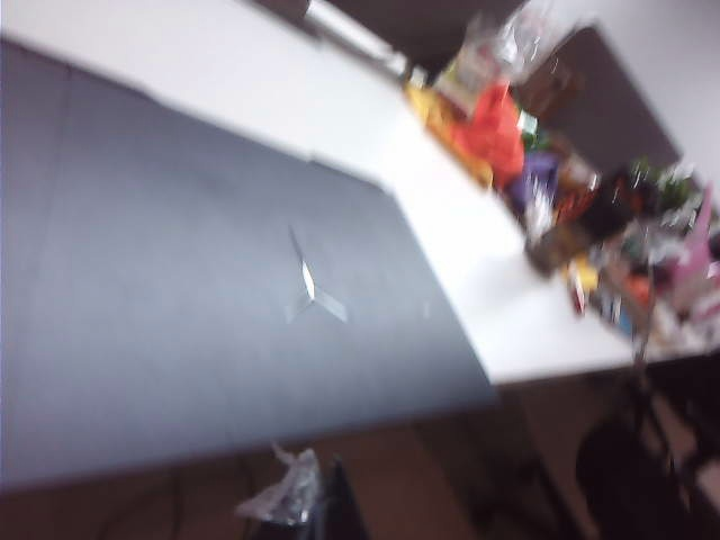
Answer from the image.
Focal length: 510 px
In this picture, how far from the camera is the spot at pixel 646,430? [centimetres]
278.9 cm

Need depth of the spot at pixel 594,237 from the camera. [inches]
31.1 in

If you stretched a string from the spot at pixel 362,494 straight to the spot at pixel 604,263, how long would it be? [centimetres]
80.2 cm

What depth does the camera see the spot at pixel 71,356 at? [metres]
0.211 m

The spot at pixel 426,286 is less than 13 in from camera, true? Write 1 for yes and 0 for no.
0

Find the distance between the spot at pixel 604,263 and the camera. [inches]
39.6 in

